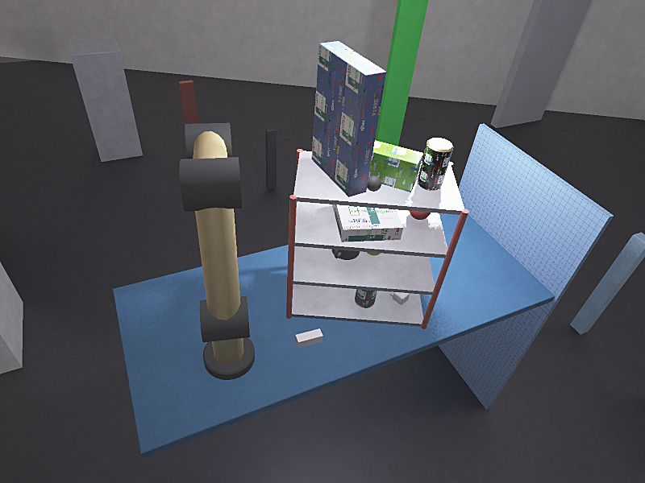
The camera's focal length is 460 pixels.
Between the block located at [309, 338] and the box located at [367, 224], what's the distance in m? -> 0.4 meters.
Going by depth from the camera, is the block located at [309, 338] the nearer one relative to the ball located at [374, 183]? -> No.
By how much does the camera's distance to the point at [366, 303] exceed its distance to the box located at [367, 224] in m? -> 0.2 meters.
